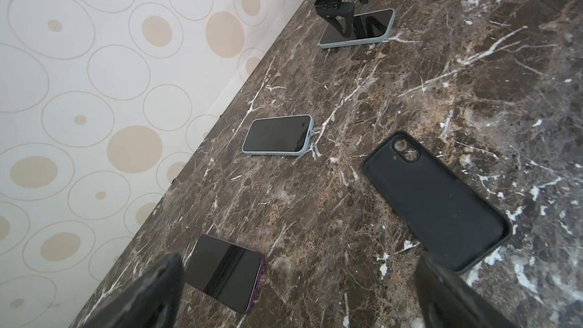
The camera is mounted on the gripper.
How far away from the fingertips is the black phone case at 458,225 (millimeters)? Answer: 216 mm.
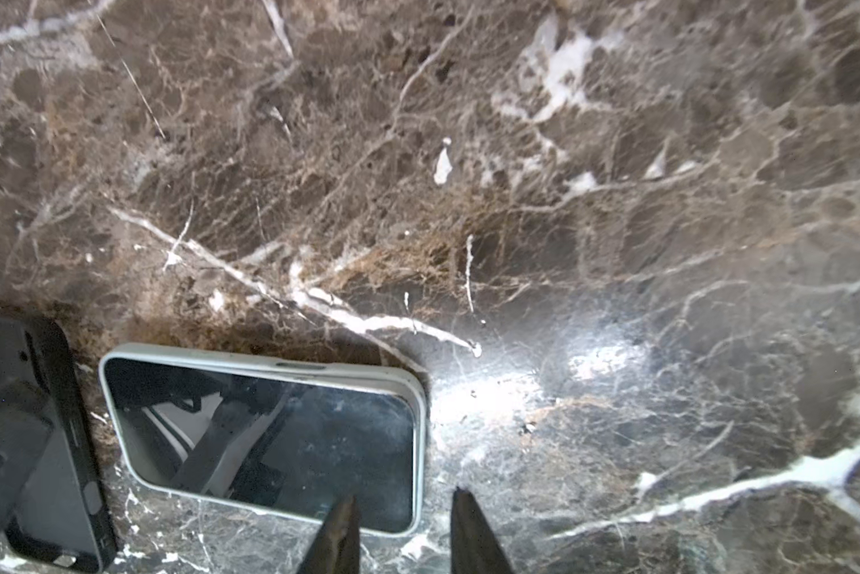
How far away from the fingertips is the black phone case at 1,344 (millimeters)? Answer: 238 mm.
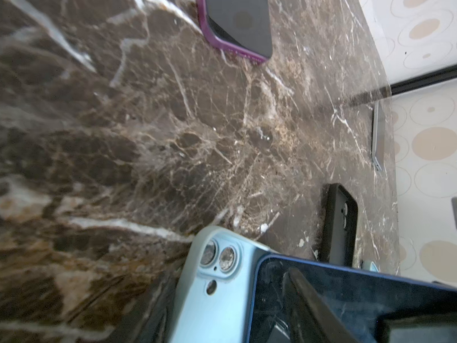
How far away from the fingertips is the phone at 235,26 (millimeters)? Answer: 154 mm.
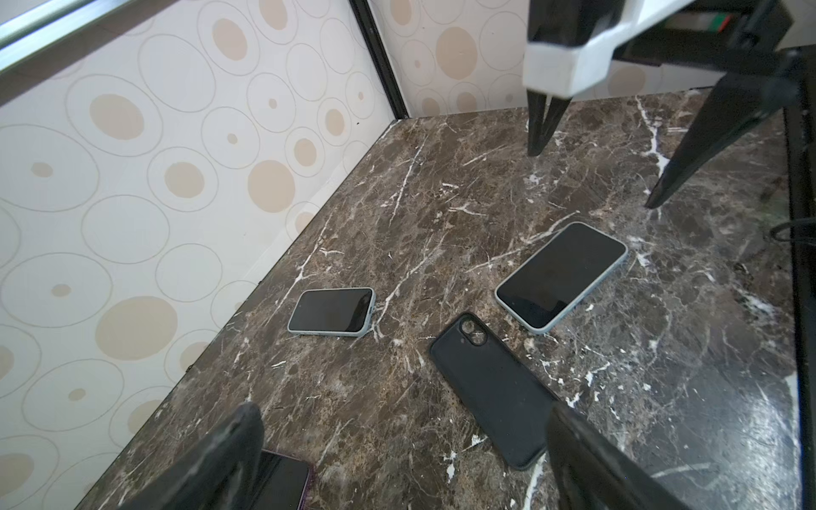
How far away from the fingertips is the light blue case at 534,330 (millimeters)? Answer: 265 mm.
